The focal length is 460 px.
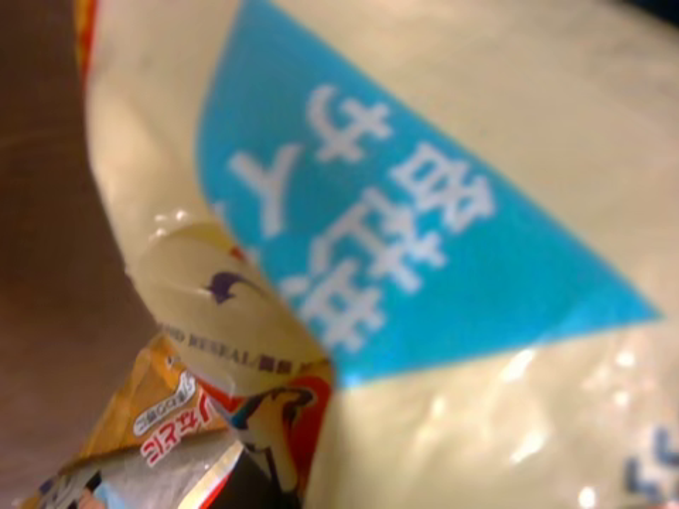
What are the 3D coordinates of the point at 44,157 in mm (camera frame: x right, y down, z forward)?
(-147, -48, 218)

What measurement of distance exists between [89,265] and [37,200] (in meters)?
0.04

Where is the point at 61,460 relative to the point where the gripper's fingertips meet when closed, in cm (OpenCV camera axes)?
(-14.0, 7.6, 13.7)

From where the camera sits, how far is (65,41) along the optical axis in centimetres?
21.4

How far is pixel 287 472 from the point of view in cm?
6.5

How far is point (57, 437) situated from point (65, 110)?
16.9cm

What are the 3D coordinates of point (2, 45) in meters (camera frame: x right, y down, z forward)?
(-0.165, -0.102, 0.212)

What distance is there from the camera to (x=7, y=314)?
22.3 centimetres

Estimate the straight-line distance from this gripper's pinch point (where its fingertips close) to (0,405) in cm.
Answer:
22.1

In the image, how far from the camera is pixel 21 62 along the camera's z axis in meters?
0.21

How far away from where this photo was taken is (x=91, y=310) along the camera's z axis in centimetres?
22.6

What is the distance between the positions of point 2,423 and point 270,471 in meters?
0.24

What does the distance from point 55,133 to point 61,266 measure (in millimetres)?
67

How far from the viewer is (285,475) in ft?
0.21

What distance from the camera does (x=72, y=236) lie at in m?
0.22

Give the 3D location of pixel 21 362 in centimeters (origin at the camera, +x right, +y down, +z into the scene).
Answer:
(-16.6, 5.6, 22.6)

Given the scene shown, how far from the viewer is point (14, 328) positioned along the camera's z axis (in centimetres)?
22.4

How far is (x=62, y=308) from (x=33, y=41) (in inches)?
5.24

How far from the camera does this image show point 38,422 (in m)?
0.23

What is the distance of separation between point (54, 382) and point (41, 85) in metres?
0.15
